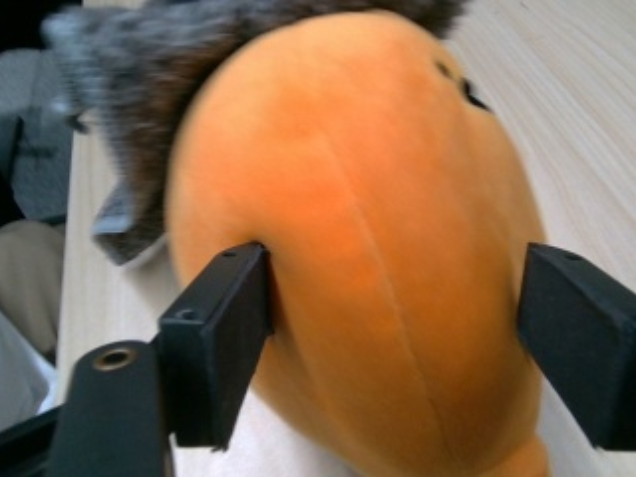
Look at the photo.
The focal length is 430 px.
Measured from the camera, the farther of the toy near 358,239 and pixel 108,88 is pixel 108,88.
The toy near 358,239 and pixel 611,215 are 201 millimeters apart.
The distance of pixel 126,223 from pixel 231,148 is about 75 millimeters.
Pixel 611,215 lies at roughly 218 millimeters from the camera.
